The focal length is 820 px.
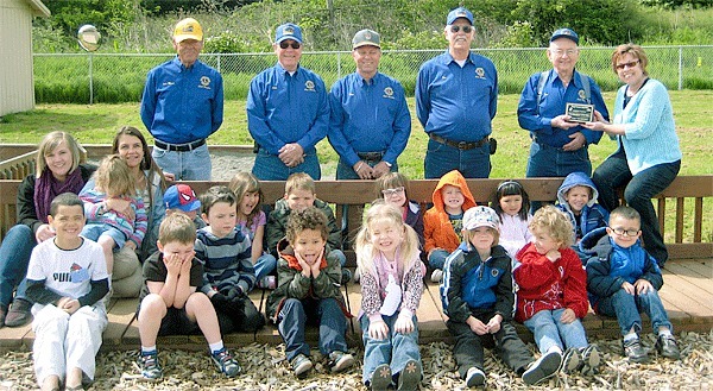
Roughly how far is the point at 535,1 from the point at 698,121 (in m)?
14.4

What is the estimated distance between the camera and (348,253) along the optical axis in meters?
5.88

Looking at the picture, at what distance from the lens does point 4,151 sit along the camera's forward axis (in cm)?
889

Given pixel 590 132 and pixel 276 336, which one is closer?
pixel 276 336

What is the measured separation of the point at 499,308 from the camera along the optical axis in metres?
4.68

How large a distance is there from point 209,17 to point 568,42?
24.8m

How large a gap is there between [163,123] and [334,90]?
134 cm

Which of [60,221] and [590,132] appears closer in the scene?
[60,221]

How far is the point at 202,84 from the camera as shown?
20.8 ft

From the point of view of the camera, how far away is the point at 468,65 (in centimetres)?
633

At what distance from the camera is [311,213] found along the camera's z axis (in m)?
4.69

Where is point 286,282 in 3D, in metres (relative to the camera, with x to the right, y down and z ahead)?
(-0.40, 0.50, 4.69)

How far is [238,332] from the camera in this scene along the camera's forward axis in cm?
473

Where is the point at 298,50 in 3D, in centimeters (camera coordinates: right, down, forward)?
(-44, -110, 620)

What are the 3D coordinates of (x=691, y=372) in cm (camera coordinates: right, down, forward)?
(182, 96, 445)

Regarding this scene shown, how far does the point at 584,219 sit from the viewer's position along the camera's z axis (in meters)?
5.59

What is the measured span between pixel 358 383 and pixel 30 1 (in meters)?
18.7

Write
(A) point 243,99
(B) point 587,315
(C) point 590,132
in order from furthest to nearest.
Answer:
(A) point 243,99 → (C) point 590,132 → (B) point 587,315

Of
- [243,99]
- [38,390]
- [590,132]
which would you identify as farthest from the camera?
[243,99]

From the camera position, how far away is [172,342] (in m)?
4.64

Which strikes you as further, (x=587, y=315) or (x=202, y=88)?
(x=202, y=88)

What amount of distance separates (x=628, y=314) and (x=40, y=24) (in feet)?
97.8

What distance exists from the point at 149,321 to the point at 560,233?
2.40 m
